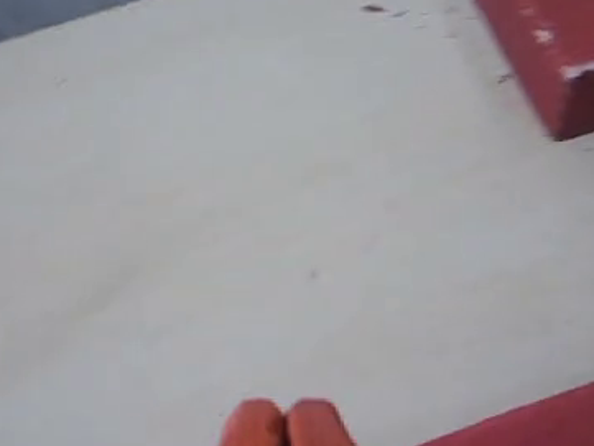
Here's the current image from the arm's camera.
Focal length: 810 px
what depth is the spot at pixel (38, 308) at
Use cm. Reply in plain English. Estimated at 41.3 centimetres.
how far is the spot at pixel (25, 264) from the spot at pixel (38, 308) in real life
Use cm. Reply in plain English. ~3.0 centimetres
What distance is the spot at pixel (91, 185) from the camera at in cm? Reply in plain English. Roughly 45.3 centimetres from the viewpoint.
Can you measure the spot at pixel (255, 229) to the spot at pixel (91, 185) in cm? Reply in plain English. I get 10.3 centimetres.
